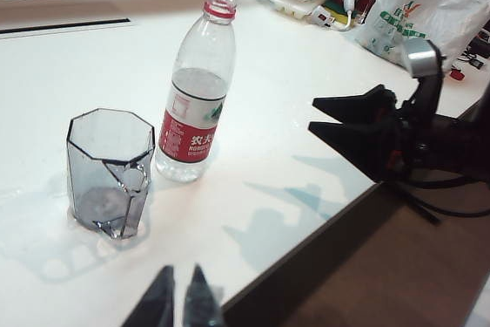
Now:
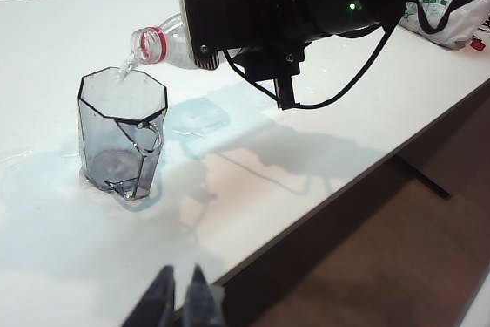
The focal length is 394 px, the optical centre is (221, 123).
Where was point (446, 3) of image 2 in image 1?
[425, 35]
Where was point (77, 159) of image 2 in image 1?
[65, 198]
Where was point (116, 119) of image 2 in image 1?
[103, 161]
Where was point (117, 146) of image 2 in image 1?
[105, 184]
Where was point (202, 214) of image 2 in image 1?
[189, 251]
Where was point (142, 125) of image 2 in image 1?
[129, 165]
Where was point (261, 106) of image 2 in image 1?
[247, 140]
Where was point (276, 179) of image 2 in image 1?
[263, 213]
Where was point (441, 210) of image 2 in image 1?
[431, 237]
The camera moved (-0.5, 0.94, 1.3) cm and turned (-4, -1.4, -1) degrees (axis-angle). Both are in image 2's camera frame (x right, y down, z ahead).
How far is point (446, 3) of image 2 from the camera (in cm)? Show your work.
Match in image 1: (425, 35)
Lens distortion: small
Without the rotation = (425, 35) rotated by (4, 1.4, 1) degrees = (443, 8)
Parallax in y = 8 - 3 = 5 px, too small to triangulate
Depth by eye ~ 95.1 cm
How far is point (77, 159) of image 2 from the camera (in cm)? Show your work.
Match in image 1: (65, 198)
Lens distortion: small
Without the rotation = (65, 198) rotated by (4, 1.4, 1) degrees = (77, 167)
Parallax in y = 167 - 159 = 8 px, too small to triangulate
Depth by eye ~ 41.8 cm
